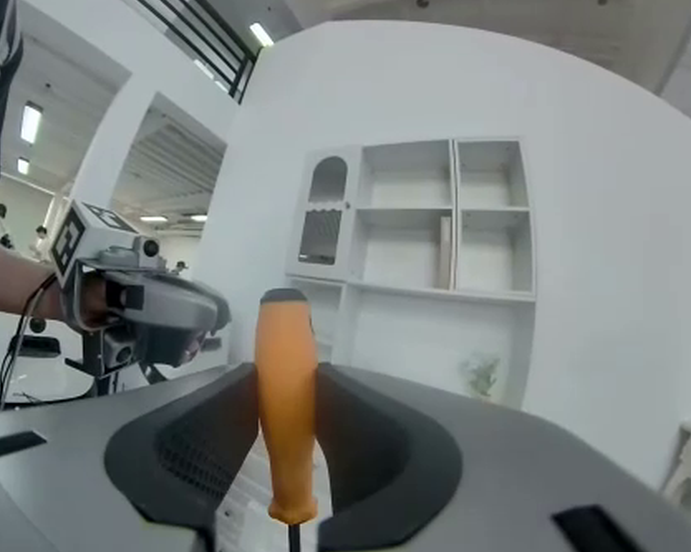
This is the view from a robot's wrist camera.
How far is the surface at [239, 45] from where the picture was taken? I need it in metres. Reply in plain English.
The depth is 1.86 meters.

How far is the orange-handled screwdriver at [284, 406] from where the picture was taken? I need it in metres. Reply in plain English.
The depth is 0.11 meters.

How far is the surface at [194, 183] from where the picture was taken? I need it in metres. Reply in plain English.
The depth is 2.95 meters.

